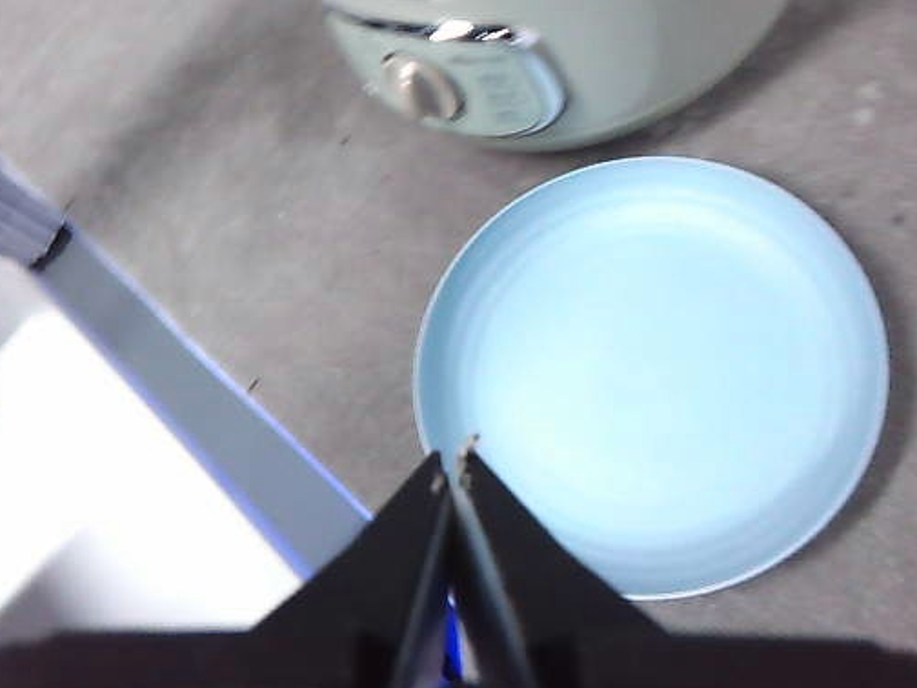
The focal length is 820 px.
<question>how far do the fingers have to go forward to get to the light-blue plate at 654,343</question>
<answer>23.2 cm</answer>
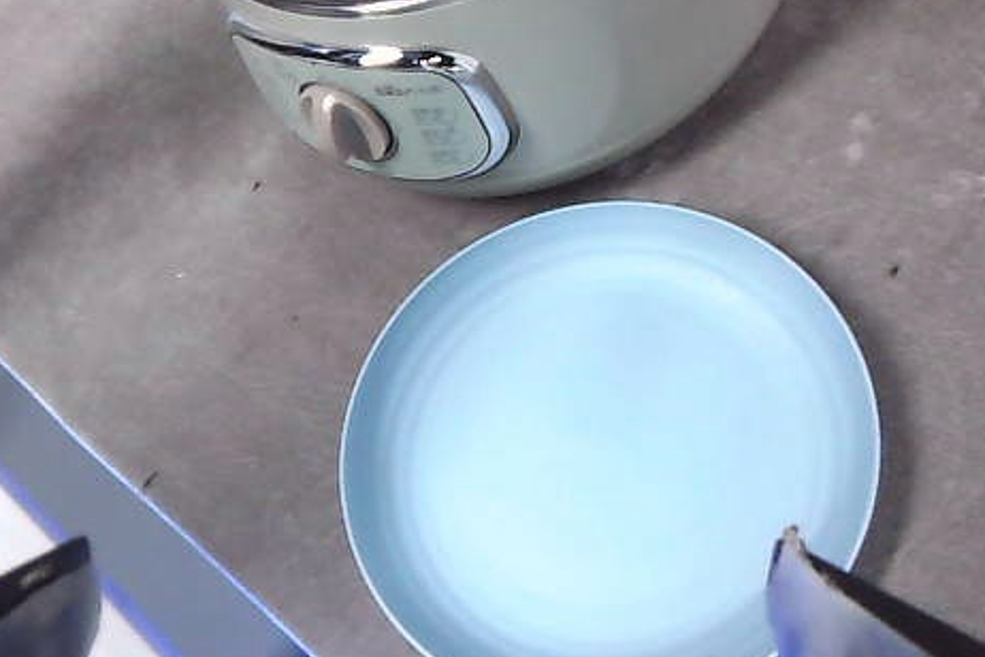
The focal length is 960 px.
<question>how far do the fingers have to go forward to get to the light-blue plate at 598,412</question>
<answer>23.9 cm</answer>
